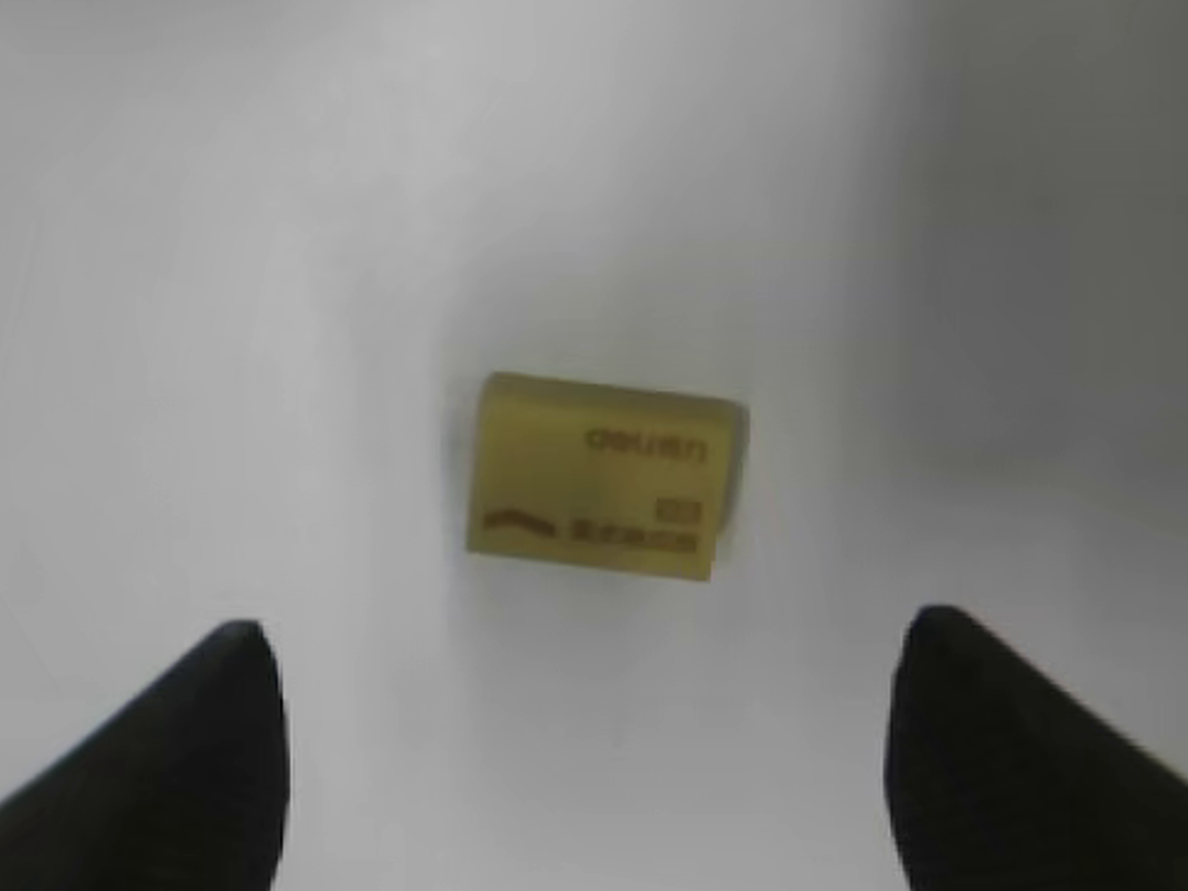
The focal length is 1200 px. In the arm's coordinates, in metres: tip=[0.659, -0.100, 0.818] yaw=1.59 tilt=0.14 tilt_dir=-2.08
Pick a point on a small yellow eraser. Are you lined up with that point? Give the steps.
Small yellow eraser: at (594, 476)
Where the gripper would land: (619, 565)
Error right in the picture ≈ -0.004 m
Error up in the picture ≈ 0.011 m
Picture right, in the arm's axes = (cos(yaw), sin(yaw)) = (cos(1.59), sin(1.59)) = (-0.019, 1.000)
Picture up, in the arm's axes = (-sin(yaw), cos(yaw)) = (-1.000, -0.019)
Move = error right · picture right + error up · picture up = -0.004 · (-0.019, 1.000) + 0.011 · (-1.000, -0.019) = (-0.011, -0.004) m
New position = tip + move = (0.659, -0.100) + (-0.011, -0.004) = (0.648, -0.104) m
Distance to move = √((-0.011)² + (-0.004)²) = 0.012 m
Lined up (within 0.02 m)? 0.012 < 0.02, so yes
